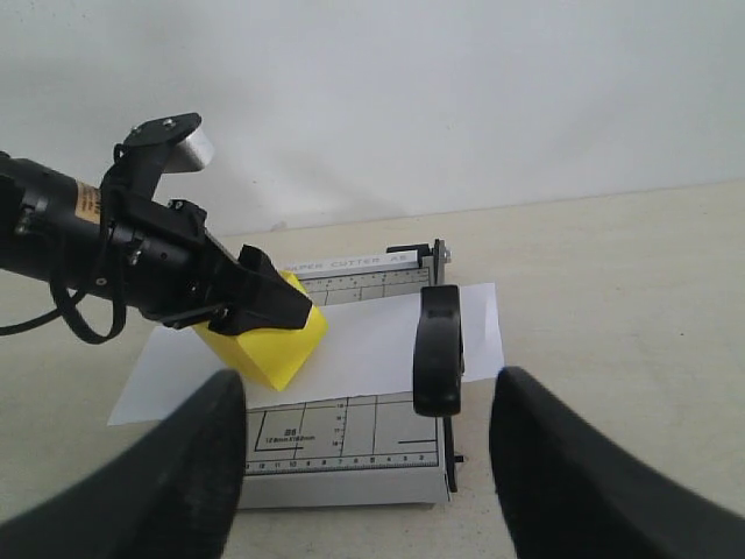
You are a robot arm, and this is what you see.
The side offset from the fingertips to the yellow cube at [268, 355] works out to 7 centimetres left.
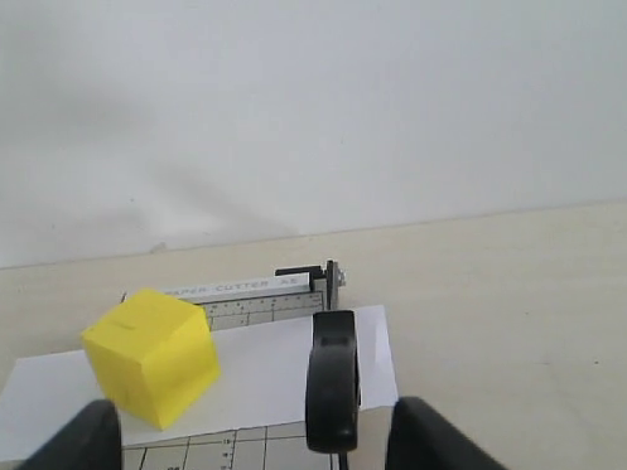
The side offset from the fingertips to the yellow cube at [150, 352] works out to 6 centimetres left.
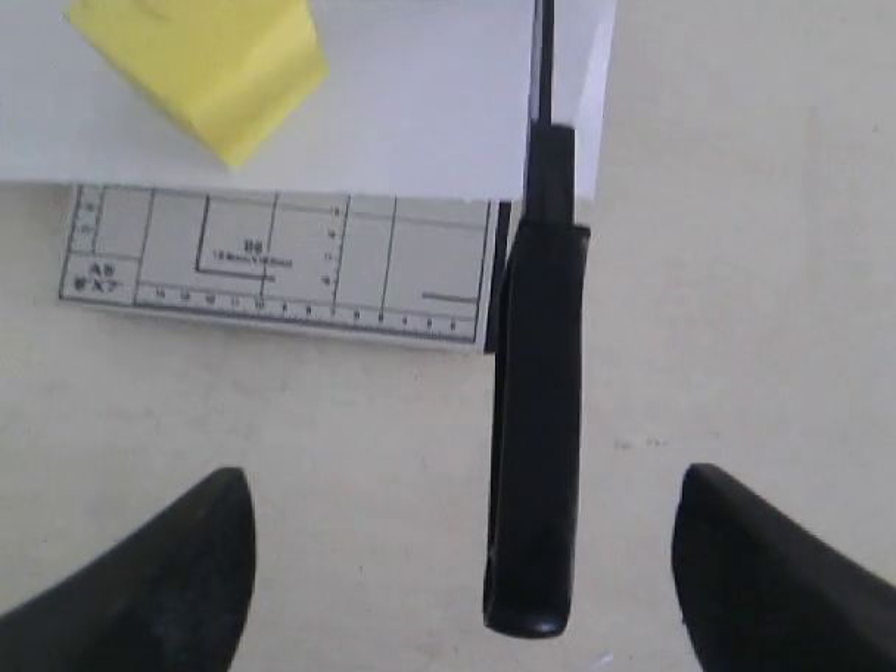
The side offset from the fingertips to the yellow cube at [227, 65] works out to 8 centimetres left.
